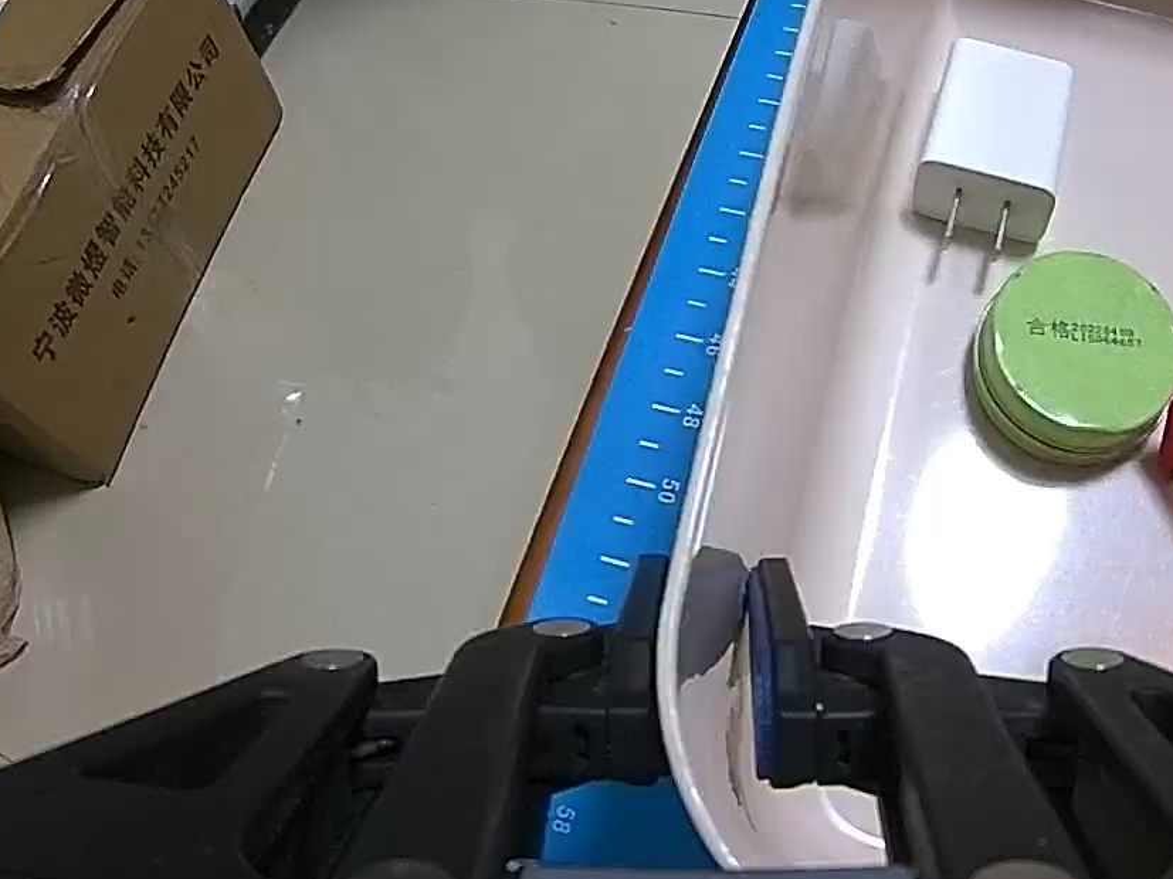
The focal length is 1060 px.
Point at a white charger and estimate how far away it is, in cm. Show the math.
Pixel: (997, 148)
Opposite edges: (928, 130), (1060, 162)
Apparent size = √((1060 − 928)² + (162 − 130)²) = 136 px
True size ≈ 3.4 cm
Distance from the camera = focal length × true size / apparent size = 1060 × 3.4 / 136 = 26.5 cm
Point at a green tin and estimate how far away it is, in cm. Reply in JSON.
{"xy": [1078, 357], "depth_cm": 22.8}
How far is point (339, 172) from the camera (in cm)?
87.5
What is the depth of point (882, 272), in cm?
25.6
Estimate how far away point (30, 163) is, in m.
0.596
